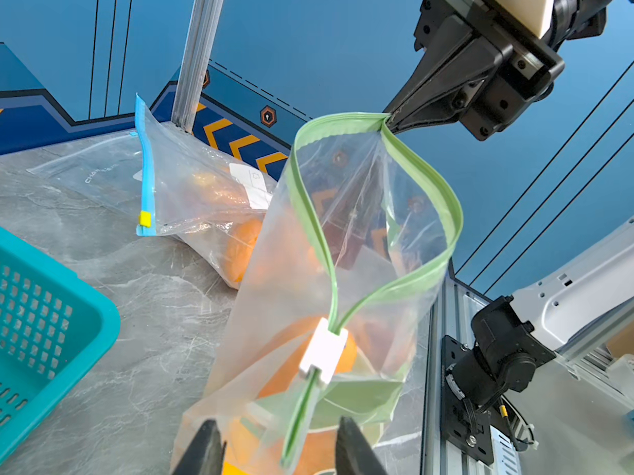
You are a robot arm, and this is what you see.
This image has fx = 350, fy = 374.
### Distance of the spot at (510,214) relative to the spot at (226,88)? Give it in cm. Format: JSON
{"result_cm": 68.2}

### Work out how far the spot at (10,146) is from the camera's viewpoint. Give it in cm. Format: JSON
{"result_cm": 51.2}

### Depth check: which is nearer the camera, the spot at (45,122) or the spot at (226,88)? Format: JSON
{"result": "spot at (45,122)"}

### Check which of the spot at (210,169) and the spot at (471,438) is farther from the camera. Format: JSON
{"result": "spot at (471,438)"}

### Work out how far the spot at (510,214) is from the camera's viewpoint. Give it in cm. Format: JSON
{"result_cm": 74.1}

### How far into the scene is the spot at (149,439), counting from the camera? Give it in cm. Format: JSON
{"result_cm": 30.2}

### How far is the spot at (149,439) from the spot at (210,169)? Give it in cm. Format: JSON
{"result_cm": 27.5}

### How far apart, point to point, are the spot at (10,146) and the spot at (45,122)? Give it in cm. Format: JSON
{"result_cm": 6.8}

